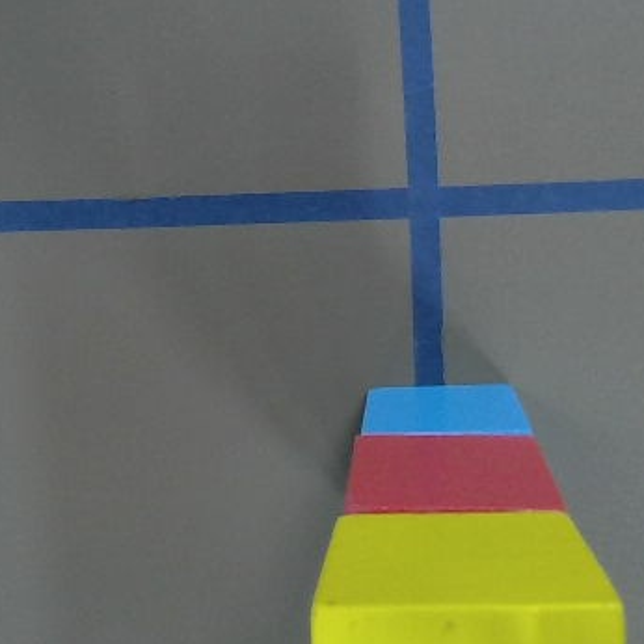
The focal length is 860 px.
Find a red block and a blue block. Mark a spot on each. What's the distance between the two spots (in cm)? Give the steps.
Red block: at (455, 473), depth ≈ 21.2 cm
Blue block: at (447, 410), depth ≈ 26.2 cm
Difference across the image ≈ 0.6 cm
Depth difference = 26.2 - 21.2 = 5.0 cm
Straight-line distance = √(difference across the image² + depth difference²) = √(0.6² + 5.0²) = 5.0 cm
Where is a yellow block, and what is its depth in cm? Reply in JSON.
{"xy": [466, 607], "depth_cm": 13.7}
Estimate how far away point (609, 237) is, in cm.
28.3
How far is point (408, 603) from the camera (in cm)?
13.8
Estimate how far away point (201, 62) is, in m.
0.28
